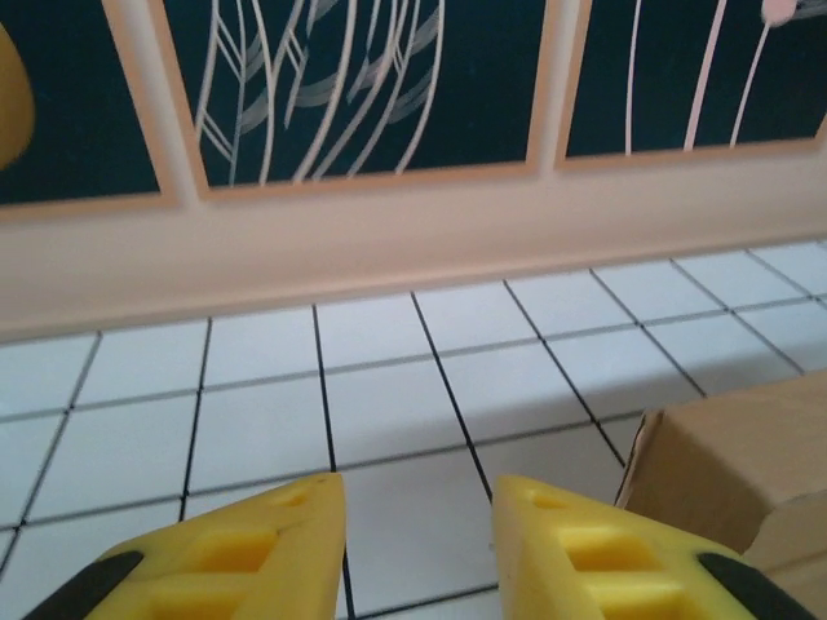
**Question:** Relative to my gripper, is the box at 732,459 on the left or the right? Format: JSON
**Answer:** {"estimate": "right"}

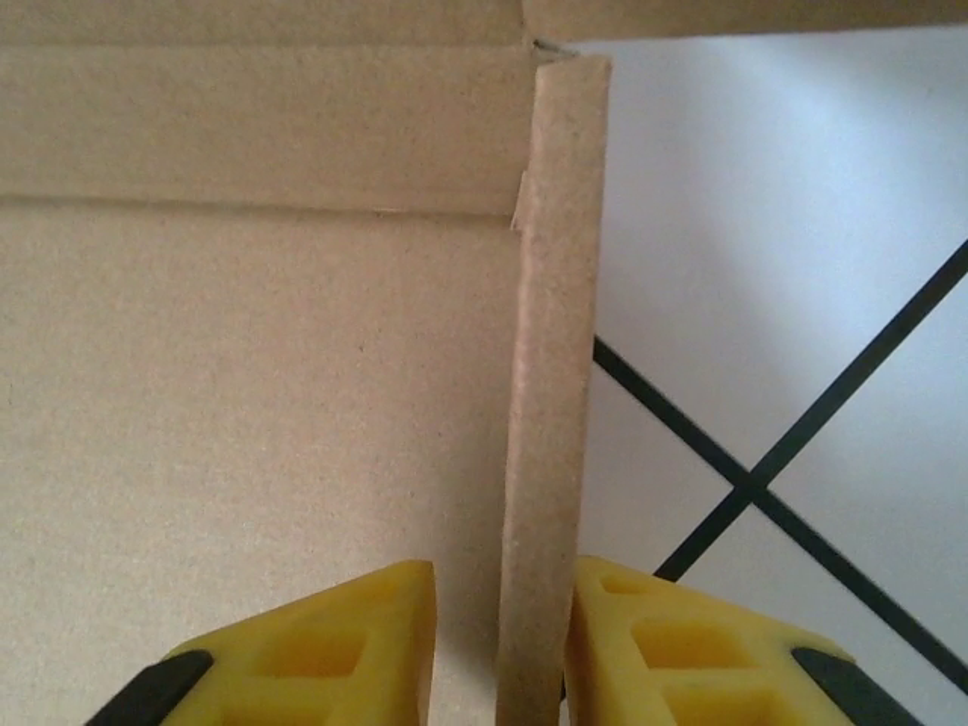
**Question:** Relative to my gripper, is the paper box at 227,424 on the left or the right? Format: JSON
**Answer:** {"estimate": "left"}

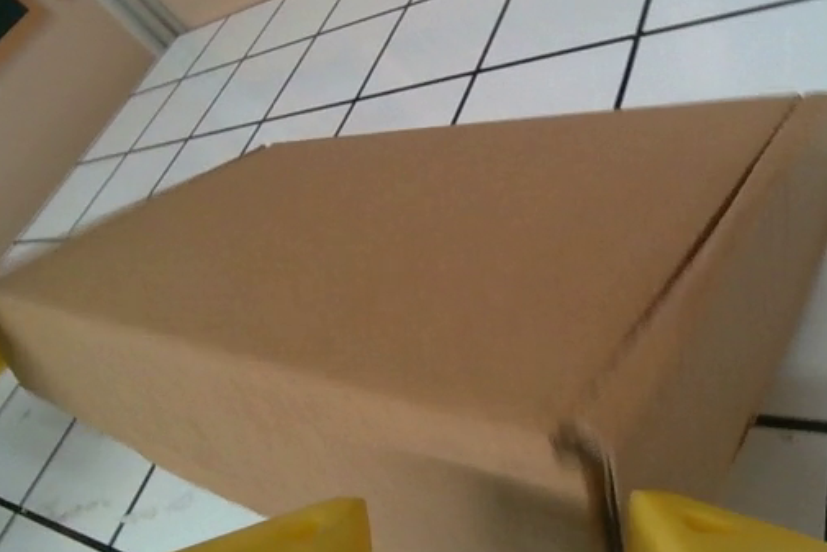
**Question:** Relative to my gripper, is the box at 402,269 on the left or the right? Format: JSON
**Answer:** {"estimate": "left"}

